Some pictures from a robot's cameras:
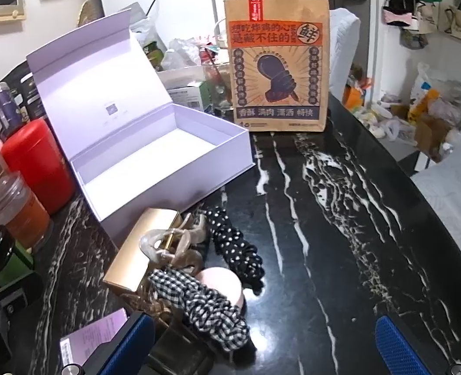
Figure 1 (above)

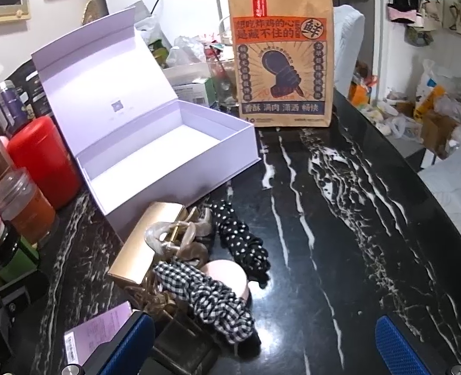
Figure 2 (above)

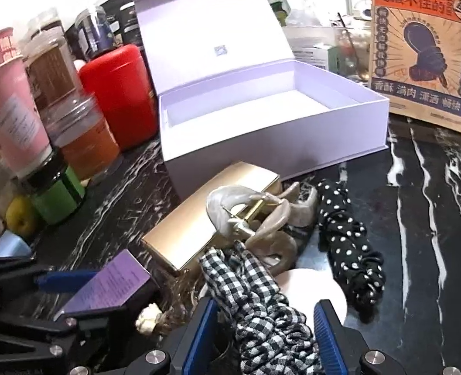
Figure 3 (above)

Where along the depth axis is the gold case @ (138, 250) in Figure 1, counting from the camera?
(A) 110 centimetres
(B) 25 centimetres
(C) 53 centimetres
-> (B) 25 centimetres
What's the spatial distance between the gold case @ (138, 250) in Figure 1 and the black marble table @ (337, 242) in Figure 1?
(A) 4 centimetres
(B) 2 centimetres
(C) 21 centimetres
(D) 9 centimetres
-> (C) 21 centimetres
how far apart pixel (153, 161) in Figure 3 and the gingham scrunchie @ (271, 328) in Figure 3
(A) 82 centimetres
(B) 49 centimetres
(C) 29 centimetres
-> (C) 29 centimetres
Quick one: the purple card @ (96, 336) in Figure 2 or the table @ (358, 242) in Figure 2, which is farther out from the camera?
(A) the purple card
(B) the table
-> (B) the table
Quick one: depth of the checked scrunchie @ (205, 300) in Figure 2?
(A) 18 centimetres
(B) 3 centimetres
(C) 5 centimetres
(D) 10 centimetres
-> (A) 18 centimetres
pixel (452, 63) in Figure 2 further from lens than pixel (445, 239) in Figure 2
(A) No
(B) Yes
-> (B) Yes
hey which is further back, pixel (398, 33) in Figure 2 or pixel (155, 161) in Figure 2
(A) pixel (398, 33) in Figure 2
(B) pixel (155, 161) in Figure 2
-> (A) pixel (398, 33) in Figure 2
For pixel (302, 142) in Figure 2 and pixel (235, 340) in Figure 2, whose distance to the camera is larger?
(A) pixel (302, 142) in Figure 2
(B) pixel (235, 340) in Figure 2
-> (A) pixel (302, 142) in Figure 2
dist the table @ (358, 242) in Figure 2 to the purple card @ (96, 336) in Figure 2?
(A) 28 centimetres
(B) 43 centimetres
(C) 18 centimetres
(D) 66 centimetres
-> (A) 28 centimetres
